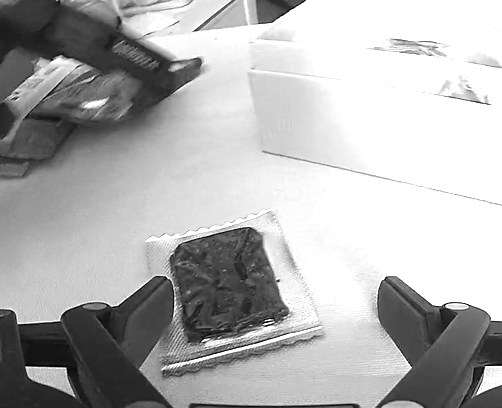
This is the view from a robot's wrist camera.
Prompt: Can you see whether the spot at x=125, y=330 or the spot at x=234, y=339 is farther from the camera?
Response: spot at x=234, y=339

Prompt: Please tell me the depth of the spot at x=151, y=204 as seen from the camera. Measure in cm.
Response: 22.7

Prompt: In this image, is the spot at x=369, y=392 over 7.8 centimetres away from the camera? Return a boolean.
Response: True

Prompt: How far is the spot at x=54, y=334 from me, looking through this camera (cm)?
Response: 8.4

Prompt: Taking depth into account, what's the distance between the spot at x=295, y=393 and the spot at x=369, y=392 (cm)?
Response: 2.5

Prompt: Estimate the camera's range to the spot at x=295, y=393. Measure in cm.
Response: 13.8

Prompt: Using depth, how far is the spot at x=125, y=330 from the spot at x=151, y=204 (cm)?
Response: 13.3

